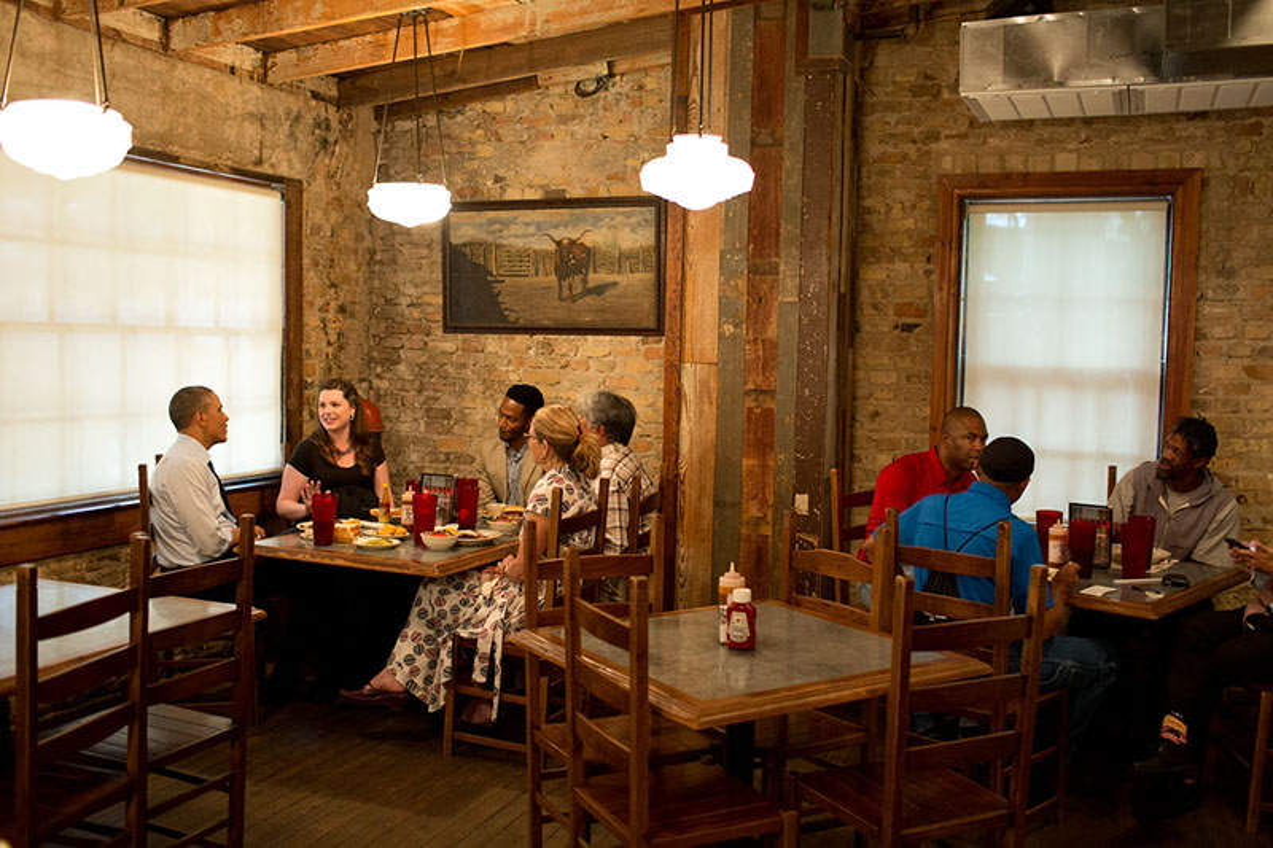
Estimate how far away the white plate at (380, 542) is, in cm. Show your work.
Endpoints: (353, 543), (400, 543)
Actual span ≈ 19.1 cm
Span in the image = 400 - 353 = 47 px
Focal length ≈ 1110 px
Distance from the camera = focal length · actual span / span in the image = 1110 · 19.1 / 47 = 451.1 cm
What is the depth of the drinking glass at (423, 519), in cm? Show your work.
Endpoints: (424, 492), (424, 546)
Actual span ≈ 22.4 cm
Span in the image = 546 - 492 = 54 px
Distance from the camera = focal length · actual span / span in the image = 1110 · 22.4 / 54 = 460.4 cm
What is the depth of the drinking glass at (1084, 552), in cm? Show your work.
Endpoints: (1082, 519), (1082, 579)
Actual span ≈ 22.6 cm
Span in the image = 579 - 519 = 60 px
Distance from the camera = focal length · actual span / span in the image = 1110 · 22.6 / 60 = 418.1 cm
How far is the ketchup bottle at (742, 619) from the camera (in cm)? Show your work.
Endpoints: (741, 587), (741, 651)
Actual span ≈ 16.7 cm
Span in the image = 651 - 587 = 64 px
Distance from the camera = focal length · actual span / span in the image = 1110 · 16.7 / 64 = 289.6 cm
